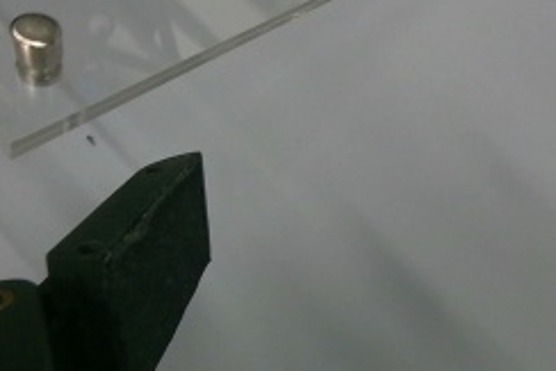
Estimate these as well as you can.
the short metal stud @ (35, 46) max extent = 1.9 centimeters
